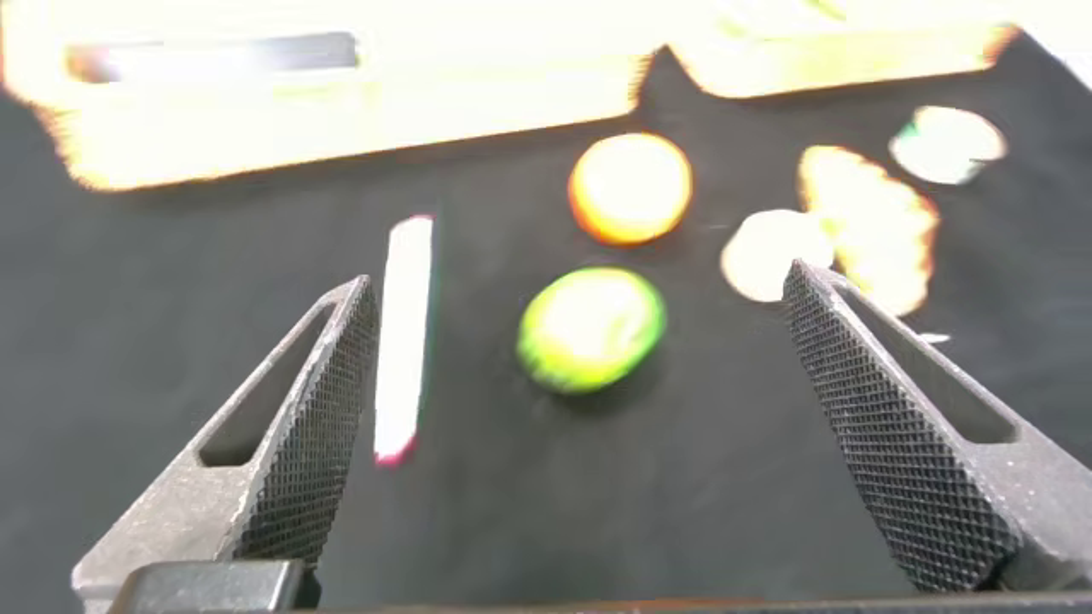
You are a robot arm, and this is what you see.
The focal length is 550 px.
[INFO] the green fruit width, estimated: 0.08 metres
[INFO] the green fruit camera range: 0.29 metres
